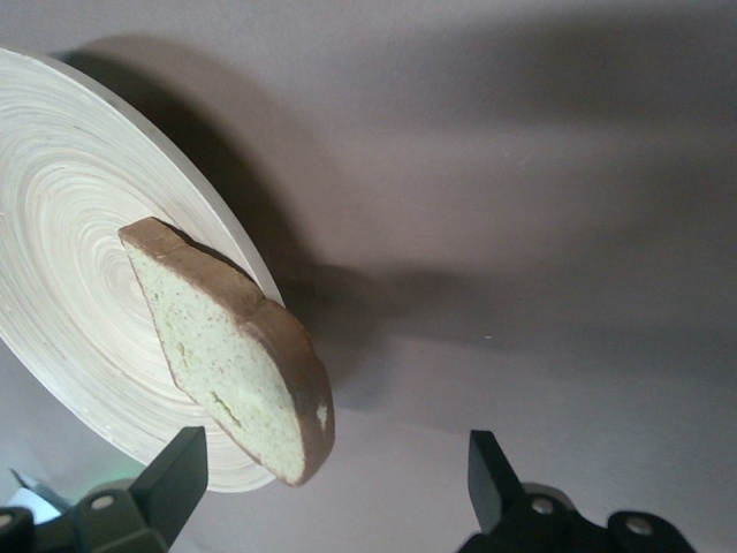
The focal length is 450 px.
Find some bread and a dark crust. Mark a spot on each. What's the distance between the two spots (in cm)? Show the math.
Bread: at (242, 356), depth ≈ 19.6 cm
Dark crust: at (261, 319), depth ≈ 18.7 cm
Gap in the image plane ≈ 2.0 cm
Depth gap = 19.6 - 18.7 = 0.9 cm
Distance = sqrt(gap in the image plane^2 + depth gap^2) = sqrt(2.0^2 + 0.9^2) = 2.2 cm
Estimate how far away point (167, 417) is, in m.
0.333
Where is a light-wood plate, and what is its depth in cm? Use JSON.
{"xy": [88, 167], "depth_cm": 24.4}
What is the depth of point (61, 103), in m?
0.203
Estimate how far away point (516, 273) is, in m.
0.185
